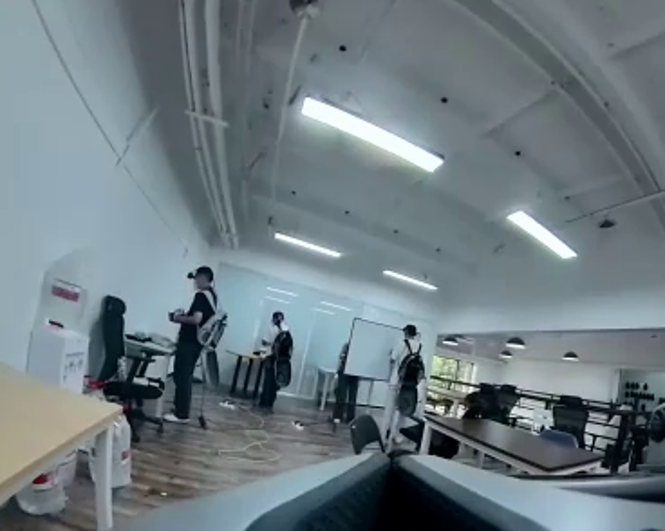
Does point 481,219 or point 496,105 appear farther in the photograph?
point 481,219

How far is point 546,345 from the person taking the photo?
390.3 centimetres

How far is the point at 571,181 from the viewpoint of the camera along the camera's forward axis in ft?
9.051

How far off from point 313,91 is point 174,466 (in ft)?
12.756

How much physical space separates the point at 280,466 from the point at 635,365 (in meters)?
5.474

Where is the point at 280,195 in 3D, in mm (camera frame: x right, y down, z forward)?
(-1038, -1399, 5648)

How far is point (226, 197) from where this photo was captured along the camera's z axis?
4004mm

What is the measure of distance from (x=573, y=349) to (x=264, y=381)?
18.338 feet

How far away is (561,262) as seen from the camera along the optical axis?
157.44 inches

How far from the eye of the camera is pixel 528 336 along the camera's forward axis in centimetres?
413.3

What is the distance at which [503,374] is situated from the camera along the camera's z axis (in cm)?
428.0

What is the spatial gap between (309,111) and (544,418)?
453.3 cm

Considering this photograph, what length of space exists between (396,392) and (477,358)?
2.588 m

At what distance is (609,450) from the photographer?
5.790 feet

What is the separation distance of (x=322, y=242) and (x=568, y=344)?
527.1 cm

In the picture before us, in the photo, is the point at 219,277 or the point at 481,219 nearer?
the point at 481,219

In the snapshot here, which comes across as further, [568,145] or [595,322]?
[595,322]

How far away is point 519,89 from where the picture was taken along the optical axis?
2157mm

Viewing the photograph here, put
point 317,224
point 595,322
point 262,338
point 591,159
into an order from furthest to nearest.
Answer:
point 317,224, point 262,338, point 595,322, point 591,159

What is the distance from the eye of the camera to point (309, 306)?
5.497 meters

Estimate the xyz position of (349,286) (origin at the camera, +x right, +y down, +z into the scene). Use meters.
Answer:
(0.346, 0.423, 5.667)

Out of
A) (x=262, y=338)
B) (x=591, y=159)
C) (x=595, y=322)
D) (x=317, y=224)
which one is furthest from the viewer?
(x=317, y=224)

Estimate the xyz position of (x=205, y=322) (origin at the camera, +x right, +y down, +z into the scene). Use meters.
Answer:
(-1.410, 0.577, 2.921)
